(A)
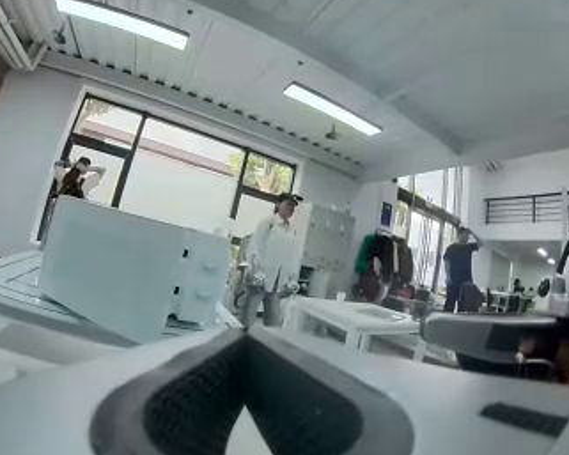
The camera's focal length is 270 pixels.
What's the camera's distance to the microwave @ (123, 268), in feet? about 1.5 ft
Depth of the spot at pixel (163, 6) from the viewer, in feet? about 5.5 ft
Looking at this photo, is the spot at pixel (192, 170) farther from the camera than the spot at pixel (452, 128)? yes
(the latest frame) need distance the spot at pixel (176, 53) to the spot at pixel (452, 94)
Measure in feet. about 9.6 ft
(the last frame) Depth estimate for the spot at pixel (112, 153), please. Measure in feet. about 9.7 ft
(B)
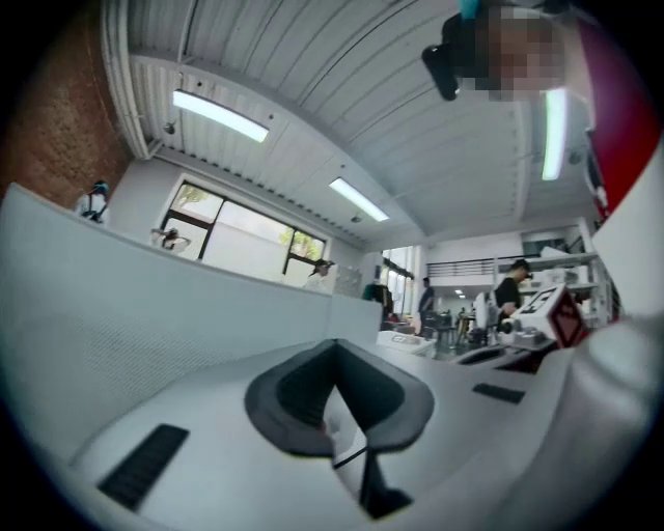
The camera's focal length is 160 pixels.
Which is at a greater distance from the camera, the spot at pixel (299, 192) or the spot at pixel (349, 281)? the spot at pixel (349, 281)
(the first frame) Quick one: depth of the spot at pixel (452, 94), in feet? about 7.8 ft
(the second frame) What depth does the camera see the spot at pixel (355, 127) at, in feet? about 4.6 ft
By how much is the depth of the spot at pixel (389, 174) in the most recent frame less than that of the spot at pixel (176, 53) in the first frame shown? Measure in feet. 1.1 ft
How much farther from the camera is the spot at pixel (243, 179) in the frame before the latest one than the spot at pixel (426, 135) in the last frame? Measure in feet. 8.6 ft
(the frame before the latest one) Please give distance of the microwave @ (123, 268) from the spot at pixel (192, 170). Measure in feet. about 11.0 ft
